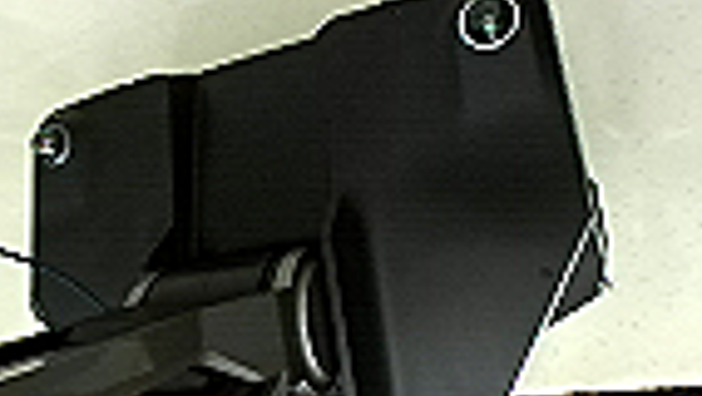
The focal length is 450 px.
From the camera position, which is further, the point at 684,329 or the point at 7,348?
the point at 684,329

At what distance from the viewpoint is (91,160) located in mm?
561

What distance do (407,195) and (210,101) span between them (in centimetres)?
29.8

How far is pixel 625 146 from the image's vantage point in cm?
61.7

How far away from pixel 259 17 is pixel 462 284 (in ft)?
2.12

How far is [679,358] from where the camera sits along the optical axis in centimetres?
57.7

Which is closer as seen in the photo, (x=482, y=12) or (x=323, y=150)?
(x=482, y=12)

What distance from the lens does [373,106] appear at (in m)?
0.44

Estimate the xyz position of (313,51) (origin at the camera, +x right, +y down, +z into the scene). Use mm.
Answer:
(-43, -168, 519)

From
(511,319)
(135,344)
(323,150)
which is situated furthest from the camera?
(323,150)

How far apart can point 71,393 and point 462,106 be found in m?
0.36

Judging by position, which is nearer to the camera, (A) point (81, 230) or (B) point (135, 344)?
(B) point (135, 344)

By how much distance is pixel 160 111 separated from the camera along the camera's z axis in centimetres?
53.5

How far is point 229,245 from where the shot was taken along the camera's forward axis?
0.51m

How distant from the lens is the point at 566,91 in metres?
0.40

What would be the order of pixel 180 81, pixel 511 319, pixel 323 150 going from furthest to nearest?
pixel 180 81 > pixel 323 150 > pixel 511 319

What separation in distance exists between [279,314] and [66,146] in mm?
407

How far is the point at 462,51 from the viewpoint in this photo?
424 millimetres

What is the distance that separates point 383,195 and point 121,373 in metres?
0.27

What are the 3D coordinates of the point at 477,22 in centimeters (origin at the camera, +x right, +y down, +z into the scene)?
(11.8, -16.4, 41.8)

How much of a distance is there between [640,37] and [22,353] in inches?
29.96

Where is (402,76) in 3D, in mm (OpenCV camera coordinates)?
(51, -119, 438)

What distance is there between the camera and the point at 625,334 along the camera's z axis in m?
0.60
